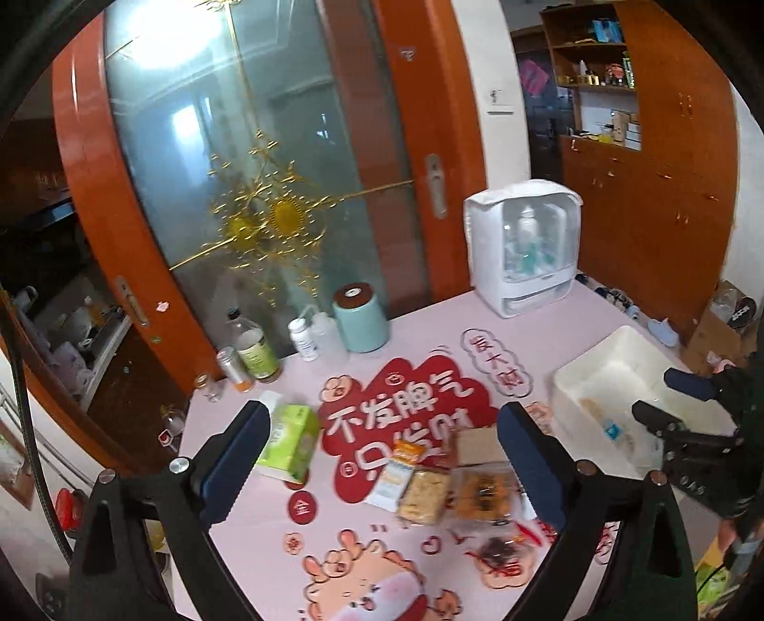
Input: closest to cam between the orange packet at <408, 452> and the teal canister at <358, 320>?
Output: orange packet
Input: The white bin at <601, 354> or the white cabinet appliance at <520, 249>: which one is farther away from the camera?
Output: white cabinet appliance
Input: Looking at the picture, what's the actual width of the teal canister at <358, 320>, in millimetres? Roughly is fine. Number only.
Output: 107
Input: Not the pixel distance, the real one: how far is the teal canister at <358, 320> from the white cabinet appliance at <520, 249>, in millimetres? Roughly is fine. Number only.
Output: 401
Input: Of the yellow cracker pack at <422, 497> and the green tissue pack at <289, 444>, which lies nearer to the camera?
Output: yellow cracker pack
